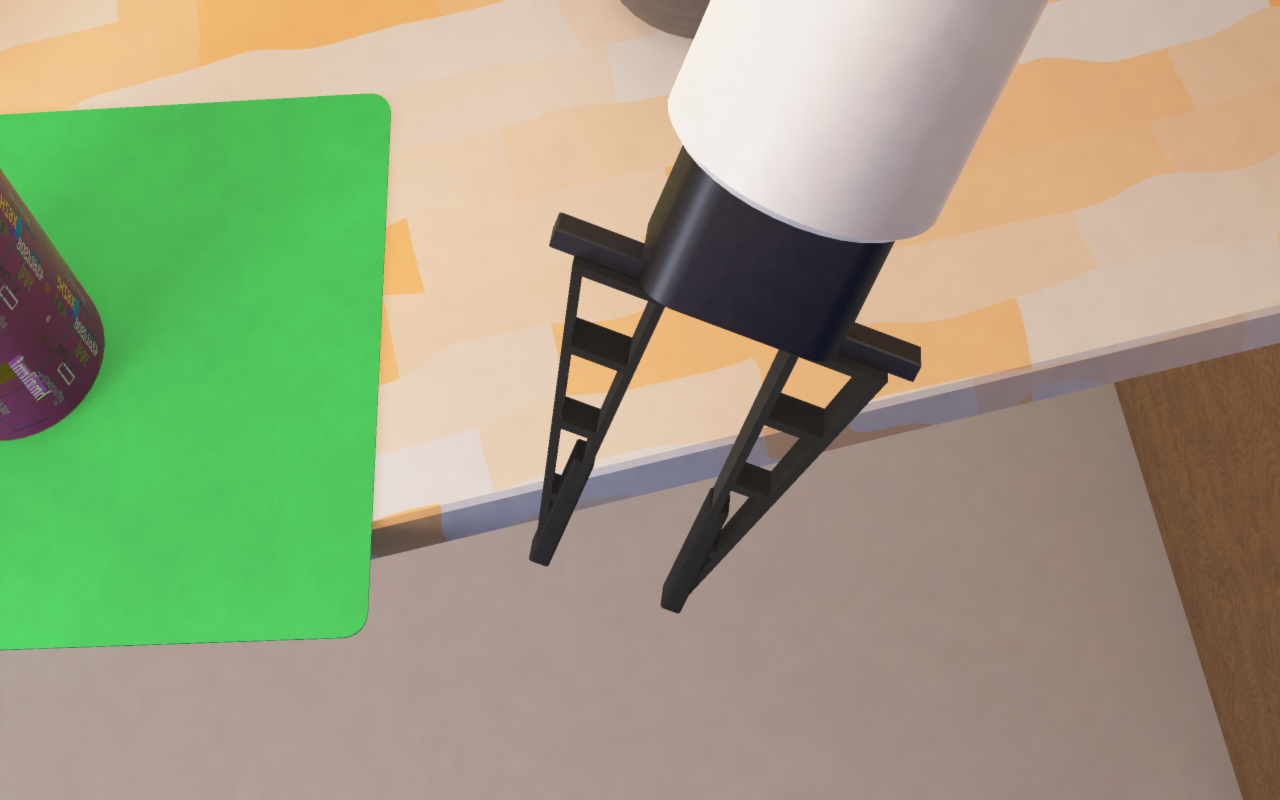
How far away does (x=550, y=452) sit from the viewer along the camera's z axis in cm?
73.6

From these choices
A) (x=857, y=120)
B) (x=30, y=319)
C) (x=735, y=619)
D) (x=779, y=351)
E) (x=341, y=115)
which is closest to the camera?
(x=857, y=120)

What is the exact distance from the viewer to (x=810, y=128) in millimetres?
643

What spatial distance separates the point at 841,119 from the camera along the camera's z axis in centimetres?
64.1

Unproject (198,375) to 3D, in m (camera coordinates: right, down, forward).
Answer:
(-0.152, -0.008, 0.946)

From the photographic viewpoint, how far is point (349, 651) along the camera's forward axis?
1860mm

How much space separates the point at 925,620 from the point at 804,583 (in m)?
0.085

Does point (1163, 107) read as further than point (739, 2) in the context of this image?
Yes

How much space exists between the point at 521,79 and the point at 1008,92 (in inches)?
6.80

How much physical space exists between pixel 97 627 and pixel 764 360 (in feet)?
0.788

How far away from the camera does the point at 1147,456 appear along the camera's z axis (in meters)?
1.802

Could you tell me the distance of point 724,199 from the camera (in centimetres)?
67.0

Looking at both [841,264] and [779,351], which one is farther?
[779,351]

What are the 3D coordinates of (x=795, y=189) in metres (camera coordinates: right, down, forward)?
(0.037, -0.050, 0.652)

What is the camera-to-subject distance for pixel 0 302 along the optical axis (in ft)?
2.847

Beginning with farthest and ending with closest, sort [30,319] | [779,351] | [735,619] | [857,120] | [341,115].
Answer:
[735,619] > [341,115] > [30,319] > [779,351] > [857,120]

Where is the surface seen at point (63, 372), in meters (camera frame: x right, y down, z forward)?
(-0.194, -0.009, 0.922)

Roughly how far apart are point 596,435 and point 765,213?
9.9 cm

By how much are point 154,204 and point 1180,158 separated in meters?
0.360

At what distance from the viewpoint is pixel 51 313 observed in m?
0.899

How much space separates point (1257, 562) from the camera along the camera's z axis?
59.20 inches

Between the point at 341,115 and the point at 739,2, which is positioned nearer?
the point at 739,2

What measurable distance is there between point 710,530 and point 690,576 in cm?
1.7
